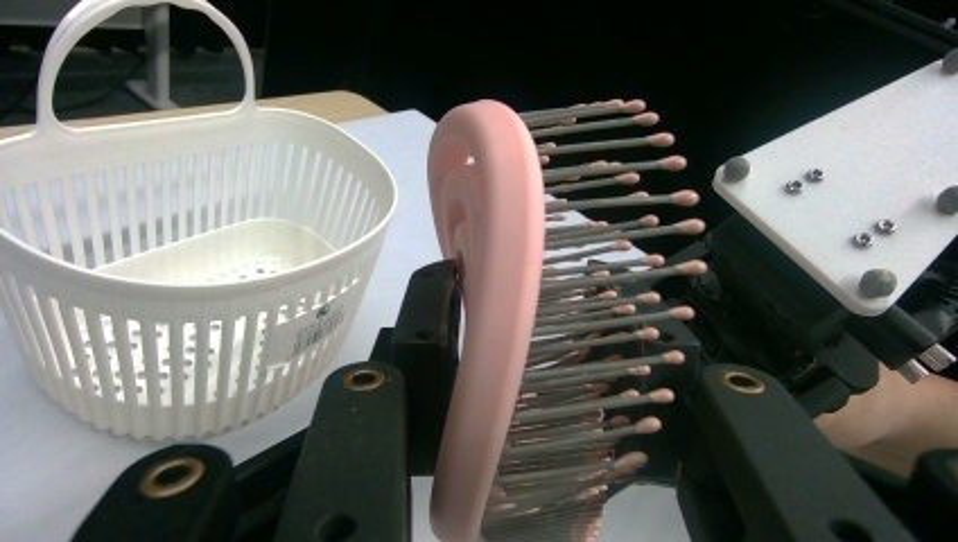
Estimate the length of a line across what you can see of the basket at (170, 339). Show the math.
Actual span ≈ 16.8 cm
Edges: (82, 421), (252, 82)
Apparent span = sqrt((252 - 82)^2 + (421 - 82)^2) = 379 px
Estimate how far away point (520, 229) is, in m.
0.06
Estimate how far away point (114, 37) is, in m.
1.71
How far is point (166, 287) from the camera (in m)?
0.15
